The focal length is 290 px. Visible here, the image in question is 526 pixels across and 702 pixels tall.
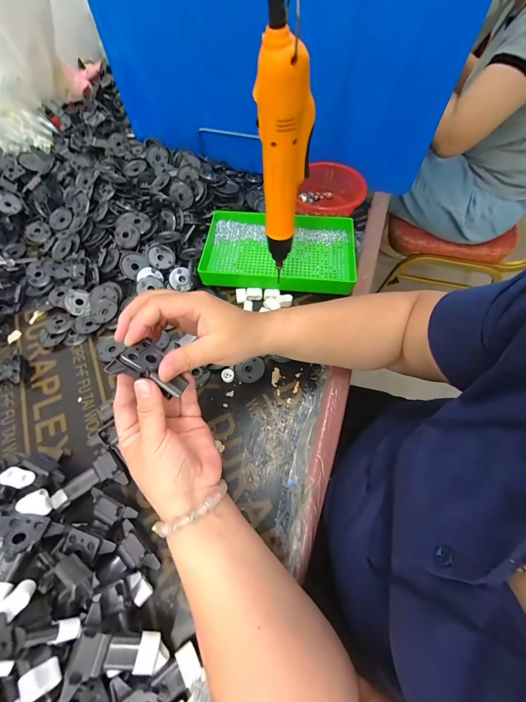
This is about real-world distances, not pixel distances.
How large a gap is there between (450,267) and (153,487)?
105.4cm

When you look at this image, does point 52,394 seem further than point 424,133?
No

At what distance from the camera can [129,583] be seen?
26.7cm

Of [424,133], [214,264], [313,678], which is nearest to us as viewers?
[313,678]

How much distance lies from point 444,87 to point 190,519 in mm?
730

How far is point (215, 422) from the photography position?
374 millimetres

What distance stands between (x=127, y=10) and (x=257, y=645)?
817mm

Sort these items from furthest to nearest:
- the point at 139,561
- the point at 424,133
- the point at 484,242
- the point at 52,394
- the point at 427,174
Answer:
the point at 484,242 > the point at 427,174 > the point at 424,133 > the point at 52,394 > the point at 139,561

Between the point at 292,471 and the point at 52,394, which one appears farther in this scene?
the point at 52,394

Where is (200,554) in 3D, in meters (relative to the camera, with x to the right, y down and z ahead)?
(-0.050, 0.163, 0.233)

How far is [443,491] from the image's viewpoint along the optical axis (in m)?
0.22

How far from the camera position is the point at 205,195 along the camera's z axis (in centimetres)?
51.7

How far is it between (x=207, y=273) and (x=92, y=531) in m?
0.35

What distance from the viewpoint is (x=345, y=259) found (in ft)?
1.58

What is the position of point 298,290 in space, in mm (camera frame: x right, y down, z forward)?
(56, -97, 461)

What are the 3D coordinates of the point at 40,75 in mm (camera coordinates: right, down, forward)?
(-485, -600, 632)

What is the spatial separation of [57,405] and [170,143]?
582mm

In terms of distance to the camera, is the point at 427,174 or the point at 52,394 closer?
the point at 52,394

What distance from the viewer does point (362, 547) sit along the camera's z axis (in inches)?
11.82

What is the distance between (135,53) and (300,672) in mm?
848

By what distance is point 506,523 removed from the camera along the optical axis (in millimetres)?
174

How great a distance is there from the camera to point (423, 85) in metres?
0.47

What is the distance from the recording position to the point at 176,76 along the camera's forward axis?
0.51 meters
